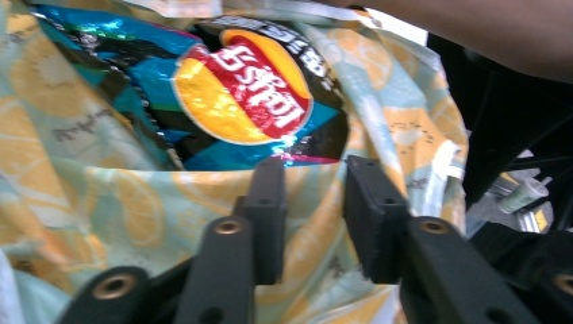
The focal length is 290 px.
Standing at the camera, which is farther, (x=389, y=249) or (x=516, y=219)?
(x=516, y=219)

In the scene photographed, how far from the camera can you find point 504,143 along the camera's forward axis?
1.322 feet

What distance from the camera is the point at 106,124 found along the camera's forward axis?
118 millimetres

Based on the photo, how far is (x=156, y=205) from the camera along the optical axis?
0.09 meters

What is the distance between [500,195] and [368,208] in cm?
150.8

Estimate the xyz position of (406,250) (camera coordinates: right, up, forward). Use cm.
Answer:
(2.8, -2.1, 6.9)

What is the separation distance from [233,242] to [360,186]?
1.54 inches

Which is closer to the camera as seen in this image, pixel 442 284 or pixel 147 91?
pixel 442 284

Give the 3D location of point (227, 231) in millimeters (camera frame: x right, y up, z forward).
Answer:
(-13, -16, 67)

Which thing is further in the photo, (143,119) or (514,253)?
(514,253)

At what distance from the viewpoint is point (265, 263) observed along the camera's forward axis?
0.07m

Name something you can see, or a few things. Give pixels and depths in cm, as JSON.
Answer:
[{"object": "fabric", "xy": [137, 203], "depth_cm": 9.1}]

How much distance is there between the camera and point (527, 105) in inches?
14.24

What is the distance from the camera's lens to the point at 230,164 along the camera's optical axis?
0.10m

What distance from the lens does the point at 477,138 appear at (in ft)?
1.36

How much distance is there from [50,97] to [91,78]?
1.4cm

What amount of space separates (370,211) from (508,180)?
1.52m

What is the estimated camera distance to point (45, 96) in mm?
100
